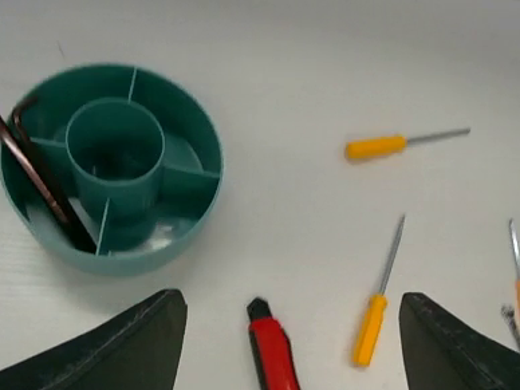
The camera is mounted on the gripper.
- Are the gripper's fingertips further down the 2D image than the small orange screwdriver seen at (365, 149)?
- yep
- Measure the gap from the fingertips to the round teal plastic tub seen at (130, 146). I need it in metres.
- 0.282 metres
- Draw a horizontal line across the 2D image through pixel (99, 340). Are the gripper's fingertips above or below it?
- above
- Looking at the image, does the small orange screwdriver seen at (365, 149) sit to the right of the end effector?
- yep
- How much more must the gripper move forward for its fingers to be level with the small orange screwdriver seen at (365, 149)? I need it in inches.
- 12.4 inches
